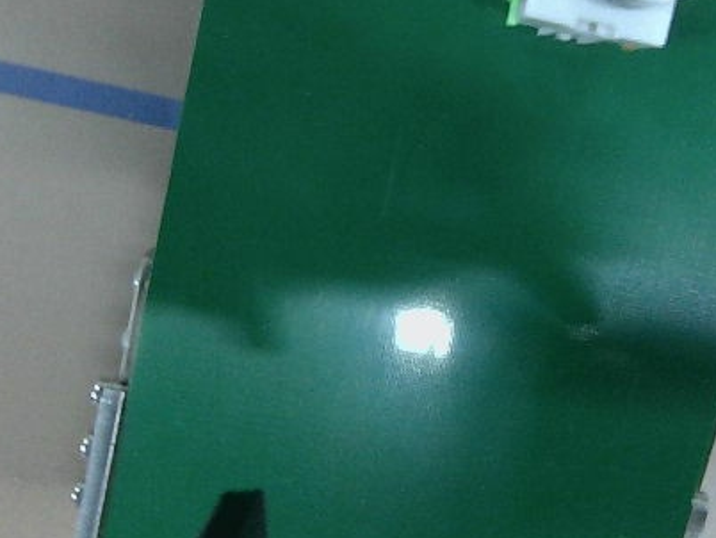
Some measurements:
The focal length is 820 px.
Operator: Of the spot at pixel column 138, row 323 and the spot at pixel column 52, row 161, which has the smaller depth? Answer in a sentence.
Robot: Of the spot at pixel column 52, row 161 and the spot at pixel column 138, row 323, the one nearer the lens is the spot at pixel column 138, row 323.
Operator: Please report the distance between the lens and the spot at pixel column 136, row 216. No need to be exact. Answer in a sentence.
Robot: Measured from the camera, the spot at pixel column 136, row 216 is 275mm away.
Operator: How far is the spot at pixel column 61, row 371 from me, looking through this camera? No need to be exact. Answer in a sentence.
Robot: The photo places the spot at pixel column 61, row 371 at a depth of 287mm.
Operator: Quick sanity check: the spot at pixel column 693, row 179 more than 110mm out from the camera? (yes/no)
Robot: Yes.
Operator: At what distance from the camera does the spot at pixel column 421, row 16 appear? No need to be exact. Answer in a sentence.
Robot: The estimated depth of the spot at pixel column 421, row 16 from the camera is 191mm.
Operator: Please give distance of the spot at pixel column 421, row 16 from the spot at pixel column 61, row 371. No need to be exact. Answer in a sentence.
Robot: Between the spot at pixel column 421, row 16 and the spot at pixel column 61, row 371, the distance is 174mm.
